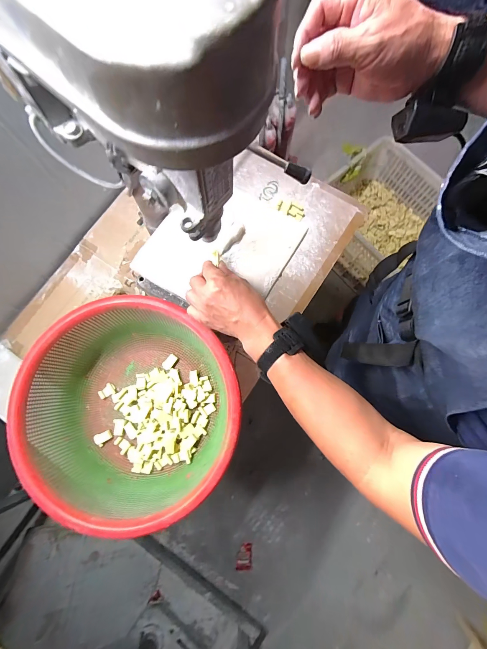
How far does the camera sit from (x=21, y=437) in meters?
0.501

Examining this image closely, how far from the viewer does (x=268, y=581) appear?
3.309 feet

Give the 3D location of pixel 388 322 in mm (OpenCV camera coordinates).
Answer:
(207, -2, 389)

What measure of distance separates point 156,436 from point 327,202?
75.7 centimetres

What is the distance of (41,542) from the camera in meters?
1.040

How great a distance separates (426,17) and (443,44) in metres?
0.027

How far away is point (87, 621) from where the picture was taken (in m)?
0.943

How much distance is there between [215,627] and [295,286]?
50.50 inches

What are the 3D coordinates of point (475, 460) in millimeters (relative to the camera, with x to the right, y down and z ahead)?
(168, 99, 195)

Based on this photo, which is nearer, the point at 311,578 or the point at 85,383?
the point at 85,383

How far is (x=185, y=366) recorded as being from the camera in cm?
65.2

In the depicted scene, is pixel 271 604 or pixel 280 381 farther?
pixel 271 604

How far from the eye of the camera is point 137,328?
0.651m

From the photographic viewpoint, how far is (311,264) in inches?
28.57

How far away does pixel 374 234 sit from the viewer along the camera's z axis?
1.345m

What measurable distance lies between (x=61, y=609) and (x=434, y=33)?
5.633 ft

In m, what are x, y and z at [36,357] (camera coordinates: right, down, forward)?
(-0.401, 0.064, 0.514)

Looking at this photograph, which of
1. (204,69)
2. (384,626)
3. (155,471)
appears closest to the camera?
(204,69)

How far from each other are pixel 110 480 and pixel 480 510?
640 mm

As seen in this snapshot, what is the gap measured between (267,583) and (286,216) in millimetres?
1320

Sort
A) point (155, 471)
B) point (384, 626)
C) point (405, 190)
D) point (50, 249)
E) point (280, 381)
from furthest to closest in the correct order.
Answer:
point (405, 190)
point (384, 626)
point (50, 249)
point (155, 471)
point (280, 381)

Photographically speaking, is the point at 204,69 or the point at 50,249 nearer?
the point at 204,69

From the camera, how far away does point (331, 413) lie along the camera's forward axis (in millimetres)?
292
